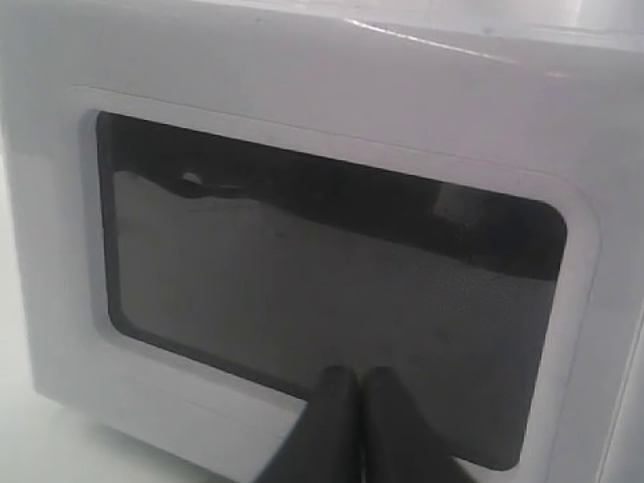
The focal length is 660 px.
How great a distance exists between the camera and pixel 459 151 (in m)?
0.230

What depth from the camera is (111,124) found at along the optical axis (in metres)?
0.310

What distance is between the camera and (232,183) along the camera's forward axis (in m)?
0.293

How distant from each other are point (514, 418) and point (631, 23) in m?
0.456

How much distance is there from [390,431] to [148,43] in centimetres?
22.9

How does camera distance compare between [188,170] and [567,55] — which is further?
[188,170]

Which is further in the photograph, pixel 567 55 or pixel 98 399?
pixel 98 399

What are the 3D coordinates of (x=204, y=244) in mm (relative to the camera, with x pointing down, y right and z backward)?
(2, -56, -317)

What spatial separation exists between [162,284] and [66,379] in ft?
0.322

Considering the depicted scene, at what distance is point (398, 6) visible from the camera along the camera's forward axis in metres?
0.671

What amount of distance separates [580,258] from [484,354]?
0.206ft

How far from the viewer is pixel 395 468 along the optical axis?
8.3cm

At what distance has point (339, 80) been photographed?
242 mm

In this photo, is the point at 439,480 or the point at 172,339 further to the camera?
the point at 172,339

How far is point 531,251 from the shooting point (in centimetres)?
23.4

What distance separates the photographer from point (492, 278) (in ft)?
0.811

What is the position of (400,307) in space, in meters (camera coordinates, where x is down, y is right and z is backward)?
(0.028, 0.033, -0.276)

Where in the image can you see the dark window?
(326, 272)
